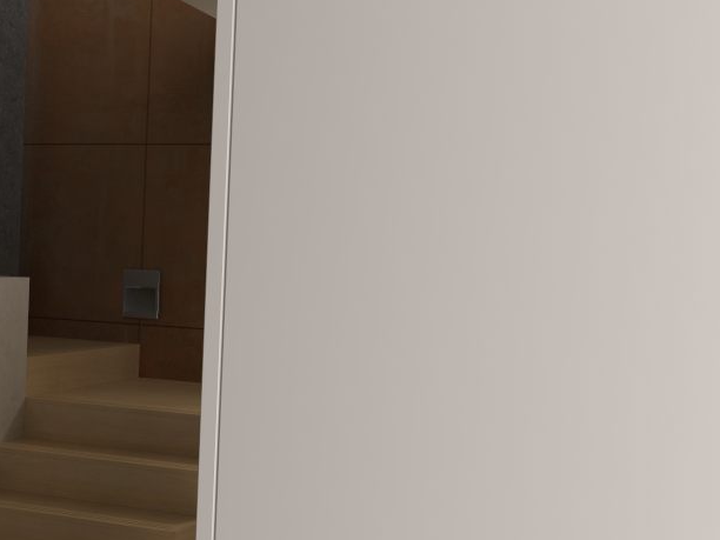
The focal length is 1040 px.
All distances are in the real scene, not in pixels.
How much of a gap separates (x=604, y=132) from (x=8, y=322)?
400 cm

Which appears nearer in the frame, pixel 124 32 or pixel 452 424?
pixel 452 424

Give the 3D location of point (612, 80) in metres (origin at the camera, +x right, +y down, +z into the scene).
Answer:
(0.22, -0.16, 0.91)

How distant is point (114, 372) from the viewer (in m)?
5.35

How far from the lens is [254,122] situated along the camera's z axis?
1.02 meters

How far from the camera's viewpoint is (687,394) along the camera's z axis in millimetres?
892

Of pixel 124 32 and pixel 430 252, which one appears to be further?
pixel 124 32

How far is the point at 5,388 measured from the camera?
14.7ft

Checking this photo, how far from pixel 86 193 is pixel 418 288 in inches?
197

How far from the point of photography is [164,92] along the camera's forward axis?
5.55m

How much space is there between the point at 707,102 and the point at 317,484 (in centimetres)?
49

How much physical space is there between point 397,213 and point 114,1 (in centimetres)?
507

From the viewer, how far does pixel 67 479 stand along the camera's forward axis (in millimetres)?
4270

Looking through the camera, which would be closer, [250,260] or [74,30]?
[250,260]

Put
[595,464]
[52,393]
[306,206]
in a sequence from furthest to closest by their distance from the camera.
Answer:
[52,393] > [306,206] > [595,464]

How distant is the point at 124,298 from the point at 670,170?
4945 millimetres

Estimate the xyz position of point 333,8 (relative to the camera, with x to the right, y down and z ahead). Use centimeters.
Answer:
(-3, -25, 99)

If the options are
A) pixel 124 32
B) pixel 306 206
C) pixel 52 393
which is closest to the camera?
pixel 306 206

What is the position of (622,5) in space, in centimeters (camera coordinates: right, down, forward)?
(23, -23, 91)

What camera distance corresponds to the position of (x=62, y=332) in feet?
18.8

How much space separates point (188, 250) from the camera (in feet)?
18.0

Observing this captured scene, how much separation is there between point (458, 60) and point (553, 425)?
339 millimetres

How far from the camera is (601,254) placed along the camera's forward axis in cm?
92
